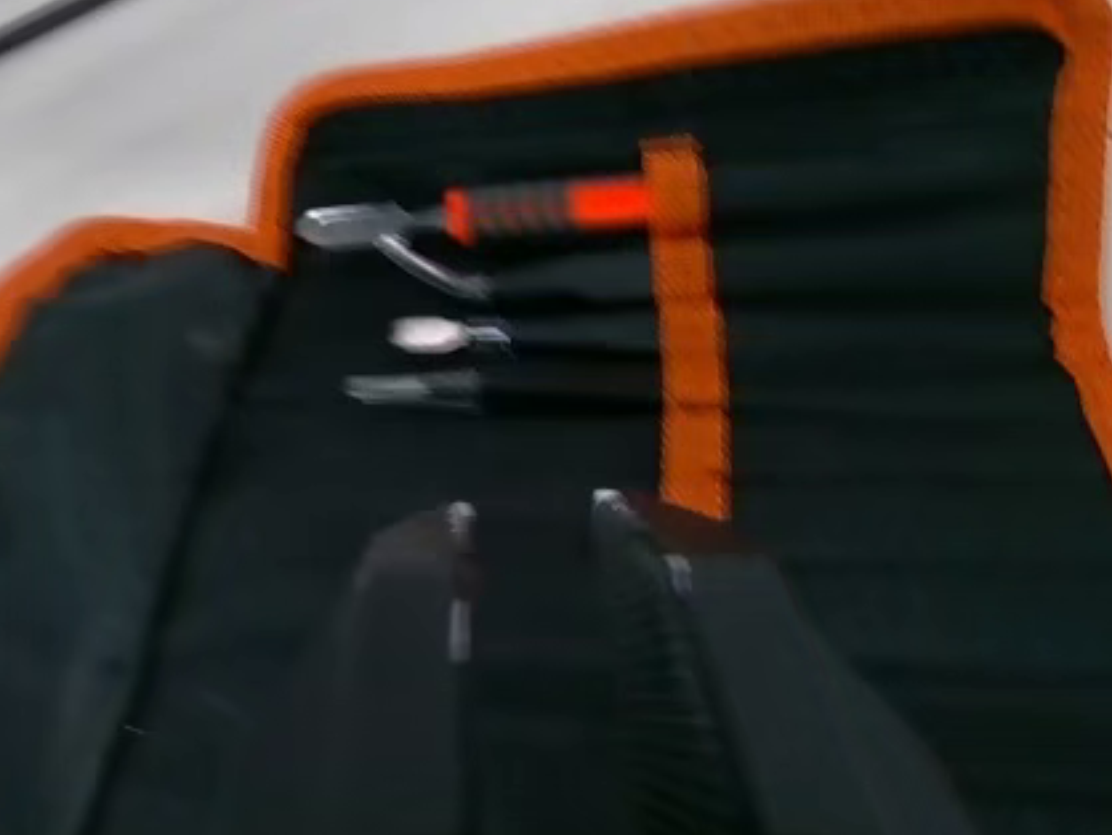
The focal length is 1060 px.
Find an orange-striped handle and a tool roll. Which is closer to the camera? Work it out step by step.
Orange-striped handle: pixel (552, 208), depth ≈ 20.8 cm
Tool roll: pixel (121, 682), depth ≈ 16.6 cm
Depths: 16.6 < 20.8
Answer: tool roll
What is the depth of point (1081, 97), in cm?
18.1
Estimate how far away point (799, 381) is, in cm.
18.1
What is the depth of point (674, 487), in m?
0.174
